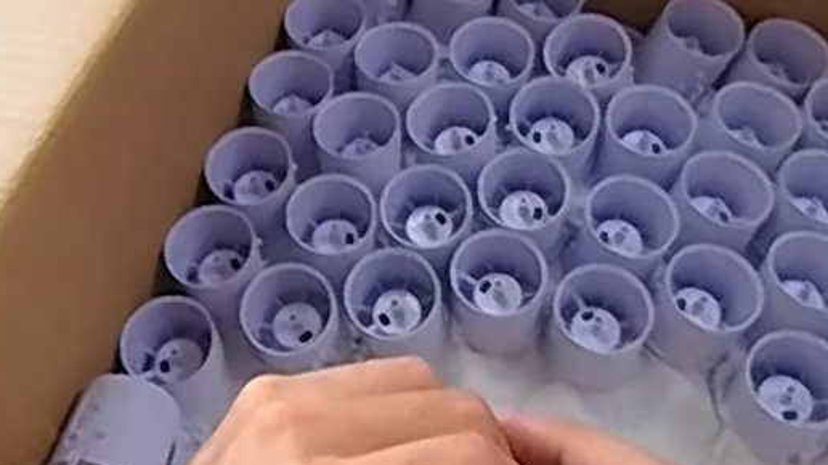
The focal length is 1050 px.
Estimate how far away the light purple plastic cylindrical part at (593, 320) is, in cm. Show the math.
Edges: (599, 263), (599, 391)
Physical size ≈ 7.3 cm
Size in pixels = 391 - 263 = 128 px
Distance from the camera = focal length × physical size / size in pixels = 1050 × 7.3 / 128 = 59.9 cm
